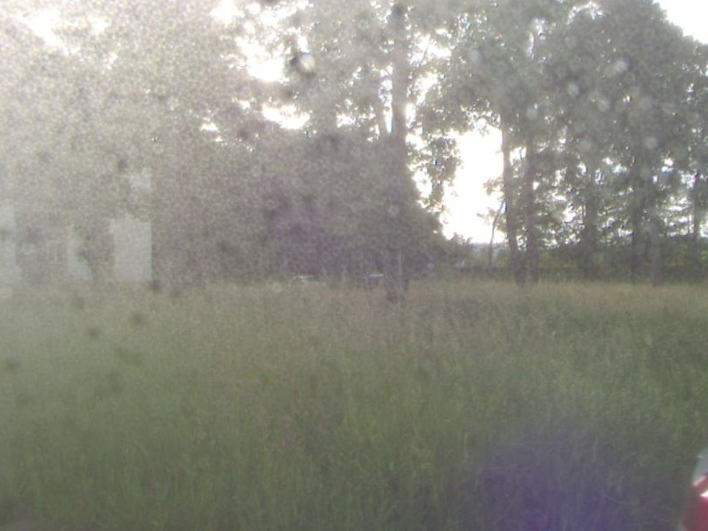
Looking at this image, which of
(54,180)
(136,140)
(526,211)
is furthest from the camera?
(526,211)

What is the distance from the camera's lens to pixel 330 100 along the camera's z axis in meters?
20.3

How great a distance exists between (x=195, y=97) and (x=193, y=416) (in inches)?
666

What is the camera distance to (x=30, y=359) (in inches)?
249

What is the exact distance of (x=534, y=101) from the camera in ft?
67.0

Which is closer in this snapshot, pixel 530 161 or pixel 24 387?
pixel 24 387

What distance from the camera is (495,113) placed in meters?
19.7

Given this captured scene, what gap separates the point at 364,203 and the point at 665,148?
98.9 feet

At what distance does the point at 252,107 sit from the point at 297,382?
1704 inches

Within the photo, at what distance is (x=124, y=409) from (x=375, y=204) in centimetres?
1882

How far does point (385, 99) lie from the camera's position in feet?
73.9

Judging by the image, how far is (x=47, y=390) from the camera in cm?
548

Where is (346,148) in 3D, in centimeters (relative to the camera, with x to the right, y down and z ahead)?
(-15, -269, 2068)

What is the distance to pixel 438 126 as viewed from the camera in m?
21.4

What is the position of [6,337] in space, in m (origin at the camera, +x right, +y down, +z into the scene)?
(-2.51, 0.50, 6.41)

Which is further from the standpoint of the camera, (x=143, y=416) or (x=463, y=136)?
(x=463, y=136)

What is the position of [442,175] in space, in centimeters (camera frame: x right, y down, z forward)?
(231, -222, 2217)

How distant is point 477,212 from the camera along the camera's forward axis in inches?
2017

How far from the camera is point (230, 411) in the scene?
5.16 metres

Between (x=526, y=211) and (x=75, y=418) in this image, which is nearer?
(x=75, y=418)

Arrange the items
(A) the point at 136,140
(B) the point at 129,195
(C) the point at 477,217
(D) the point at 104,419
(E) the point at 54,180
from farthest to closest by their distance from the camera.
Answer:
(C) the point at 477,217 > (A) the point at 136,140 > (E) the point at 54,180 > (B) the point at 129,195 > (D) the point at 104,419

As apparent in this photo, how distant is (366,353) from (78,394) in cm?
208

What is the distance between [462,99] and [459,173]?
102 inches
